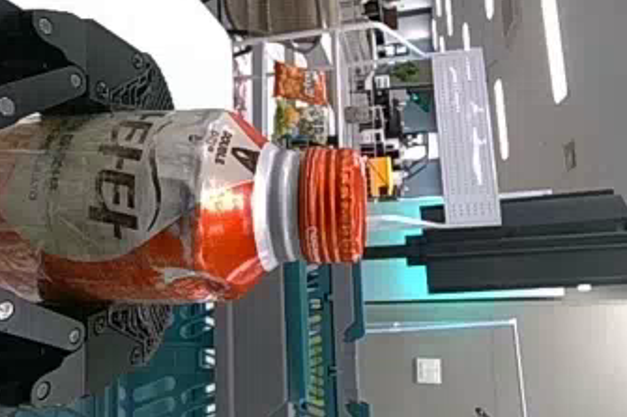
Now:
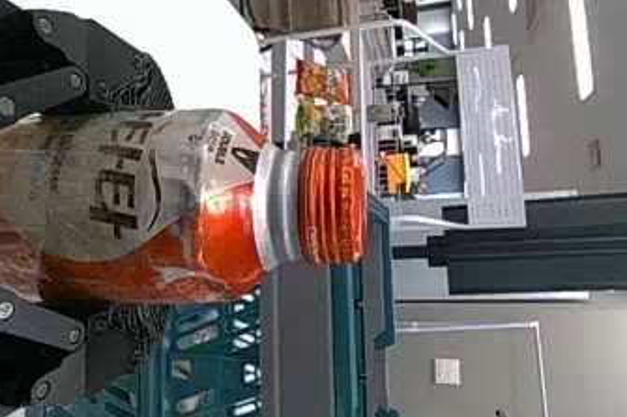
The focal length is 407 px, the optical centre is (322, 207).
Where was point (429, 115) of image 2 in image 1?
[411, 119]
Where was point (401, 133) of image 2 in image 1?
[383, 137]
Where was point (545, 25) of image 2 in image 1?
[521, 30]
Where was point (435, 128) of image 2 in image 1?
[416, 131]
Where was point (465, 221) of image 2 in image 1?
[442, 221]
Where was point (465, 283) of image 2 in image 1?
[443, 281]
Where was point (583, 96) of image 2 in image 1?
[557, 98]
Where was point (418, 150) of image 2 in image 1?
[400, 154]
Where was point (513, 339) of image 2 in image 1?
[492, 337]
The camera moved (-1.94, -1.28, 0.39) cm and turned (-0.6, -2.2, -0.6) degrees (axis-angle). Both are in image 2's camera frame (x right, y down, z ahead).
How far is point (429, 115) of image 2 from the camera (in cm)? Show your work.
Same point in image 1: (411, 119)
Lens distortion: small
Without the rotation = (411, 119) rotated by (0.6, 2.2, 0.6) degrees = (429, 115)
Shift in x = 429 − 429 = 0 px, too small to triangulate
Depth ≈ 807.6 cm
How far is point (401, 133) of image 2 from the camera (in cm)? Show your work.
Same point in image 1: (383, 137)
Lens distortion: small
Without the rotation = (383, 137) rotated by (0.6, 2.2, 0.6) degrees = (400, 133)
Shift in x = 400 − 401 = -1 px, too small to triangulate
Depth ≈ 834.6 cm
